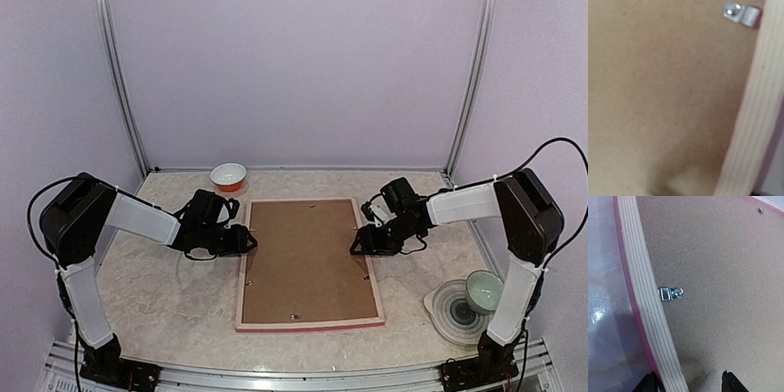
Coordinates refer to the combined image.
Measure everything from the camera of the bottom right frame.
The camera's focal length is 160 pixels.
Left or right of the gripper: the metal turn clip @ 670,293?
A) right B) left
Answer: B
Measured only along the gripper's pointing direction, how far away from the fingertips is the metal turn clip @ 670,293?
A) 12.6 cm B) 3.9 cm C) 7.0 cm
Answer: B
